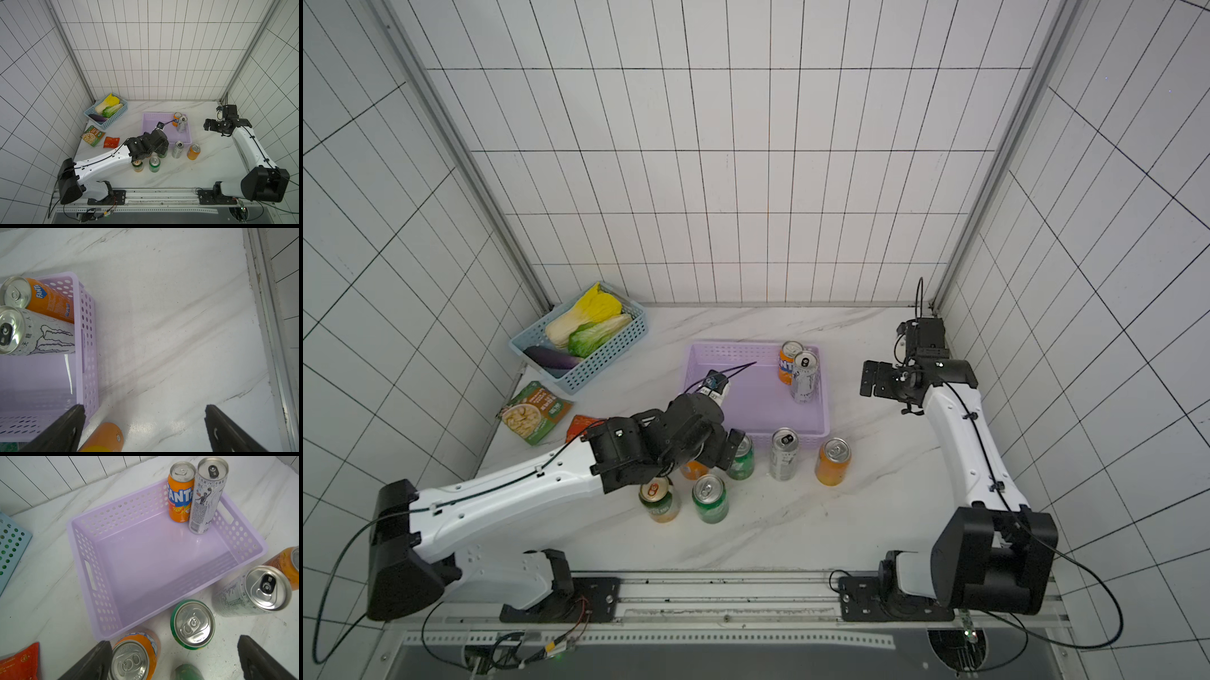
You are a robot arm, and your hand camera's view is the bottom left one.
Move the jaws to point at the orange can at [179, 496]: how far each way? Answer in millimetres.
Answer: 28 mm to the right / 97 mm up
how much sideways and how much vertical for the gripper to target the slim silver-white can at [205, 501]
Answer in millimetres.
Answer: 74 mm to the right / 88 mm up
Are my fingertips within 130 mm of the lilac basket at [88, 550]? Write 1 for yes and 0 for no.
Answer: 0
Is the green can at [192, 625] within 40 mm of the gripper's line of approach? Write 1 for yes and 0 for no.
Answer: 0
